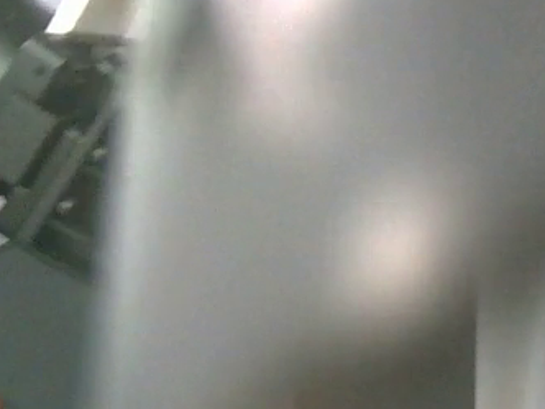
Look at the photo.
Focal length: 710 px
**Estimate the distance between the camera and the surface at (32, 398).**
about 486 millimeters

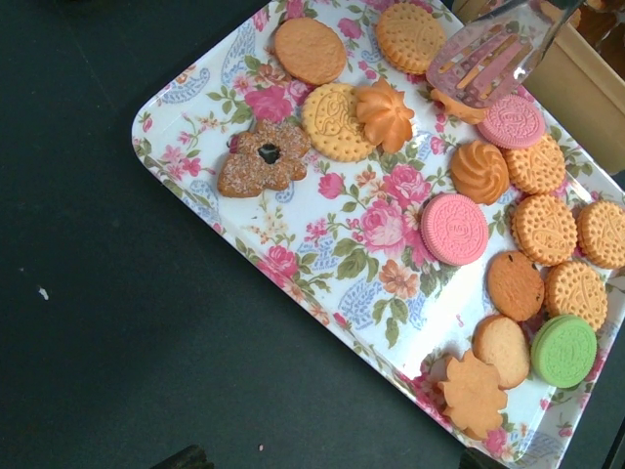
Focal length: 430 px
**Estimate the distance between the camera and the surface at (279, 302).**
about 223 millimeters

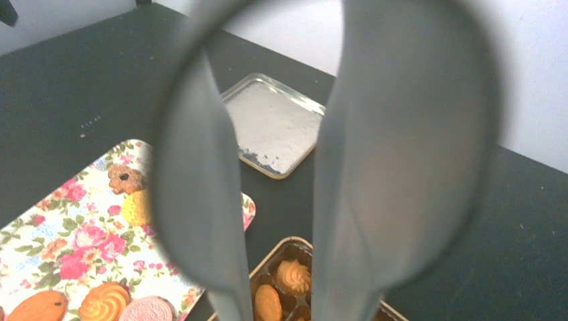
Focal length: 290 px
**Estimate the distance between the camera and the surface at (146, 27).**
about 640 millimeters

